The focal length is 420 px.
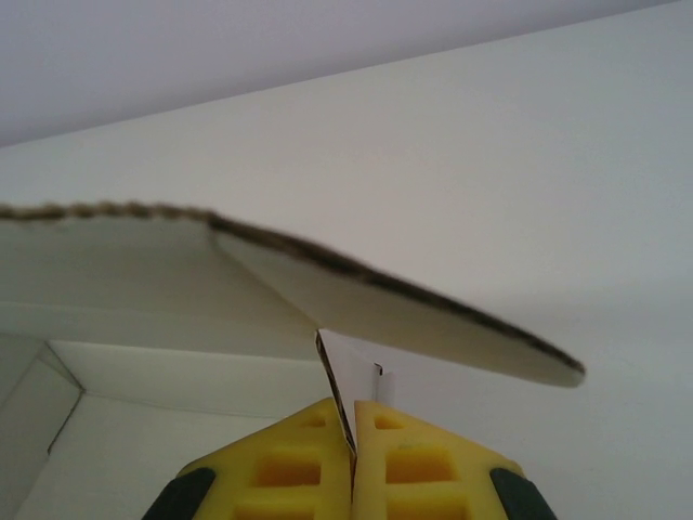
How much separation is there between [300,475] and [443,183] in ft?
0.816

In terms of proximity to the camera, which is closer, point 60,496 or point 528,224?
point 60,496

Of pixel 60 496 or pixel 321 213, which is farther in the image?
pixel 321 213

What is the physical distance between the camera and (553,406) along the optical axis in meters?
0.168

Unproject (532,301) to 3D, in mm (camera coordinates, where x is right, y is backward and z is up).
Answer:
(90, -206, -21)

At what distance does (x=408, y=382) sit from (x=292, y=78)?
46.0cm

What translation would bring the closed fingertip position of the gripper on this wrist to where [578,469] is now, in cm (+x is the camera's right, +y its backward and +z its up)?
(8.2, -5.7, -4.0)

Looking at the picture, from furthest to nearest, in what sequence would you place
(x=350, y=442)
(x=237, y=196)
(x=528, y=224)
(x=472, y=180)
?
1. (x=237, y=196)
2. (x=472, y=180)
3. (x=528, y=224)
4. (x=350, y=442)

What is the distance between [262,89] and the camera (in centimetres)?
55.0

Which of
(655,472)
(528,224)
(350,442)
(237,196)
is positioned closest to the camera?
(350,442)

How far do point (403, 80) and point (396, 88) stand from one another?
0.056 feet

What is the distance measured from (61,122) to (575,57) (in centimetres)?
66.0

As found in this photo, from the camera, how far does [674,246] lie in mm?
209

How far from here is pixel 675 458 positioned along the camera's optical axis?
146 millimetres

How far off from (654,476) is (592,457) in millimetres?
18

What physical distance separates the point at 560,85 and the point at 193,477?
1.296 feet

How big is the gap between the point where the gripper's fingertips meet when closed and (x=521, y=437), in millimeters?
102

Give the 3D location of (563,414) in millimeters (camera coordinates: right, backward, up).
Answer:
(85, -165, -61)

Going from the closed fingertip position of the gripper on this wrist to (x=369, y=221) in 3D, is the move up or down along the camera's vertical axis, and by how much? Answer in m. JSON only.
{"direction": "up", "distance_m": 0.061}

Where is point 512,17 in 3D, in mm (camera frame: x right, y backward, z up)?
(185, -471, 272)

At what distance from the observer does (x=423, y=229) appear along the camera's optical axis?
0.865ft

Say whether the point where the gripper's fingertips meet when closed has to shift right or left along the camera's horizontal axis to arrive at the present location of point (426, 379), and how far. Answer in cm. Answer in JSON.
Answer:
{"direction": "right", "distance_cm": 3.4}

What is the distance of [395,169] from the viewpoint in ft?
1.046

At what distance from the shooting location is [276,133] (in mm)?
415

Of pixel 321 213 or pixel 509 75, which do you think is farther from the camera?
pixel 509 75

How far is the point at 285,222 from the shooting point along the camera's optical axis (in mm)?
304

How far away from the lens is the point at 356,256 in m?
0.259
